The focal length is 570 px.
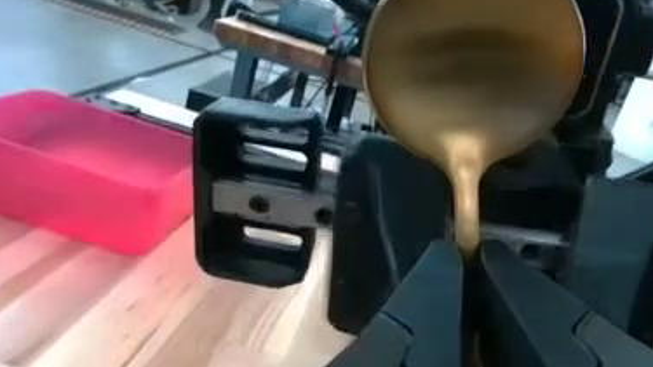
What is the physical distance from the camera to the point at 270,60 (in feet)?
5.67

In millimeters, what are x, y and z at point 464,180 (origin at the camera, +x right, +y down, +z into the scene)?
(27, -1, 107)

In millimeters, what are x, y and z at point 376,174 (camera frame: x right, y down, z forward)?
(14, -2, 149)

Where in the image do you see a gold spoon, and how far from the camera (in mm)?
[472, 46], 113 mm

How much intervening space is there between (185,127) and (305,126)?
601mm

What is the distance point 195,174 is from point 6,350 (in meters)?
0.26

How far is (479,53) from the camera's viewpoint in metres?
0.11

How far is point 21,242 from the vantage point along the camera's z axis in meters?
0.47

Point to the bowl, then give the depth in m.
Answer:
[65, 174], 0.468 m

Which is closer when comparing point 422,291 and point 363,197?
point 422,291

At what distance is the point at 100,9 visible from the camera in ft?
17.02

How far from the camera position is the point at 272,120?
0.581 ft

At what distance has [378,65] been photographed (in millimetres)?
116

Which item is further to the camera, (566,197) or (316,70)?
(316,70)

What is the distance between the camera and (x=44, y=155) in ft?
1.53

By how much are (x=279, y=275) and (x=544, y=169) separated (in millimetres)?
91

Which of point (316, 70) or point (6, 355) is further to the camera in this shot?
point (316, 70)

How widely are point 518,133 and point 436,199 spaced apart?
42mm

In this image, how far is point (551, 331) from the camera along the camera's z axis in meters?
0.07
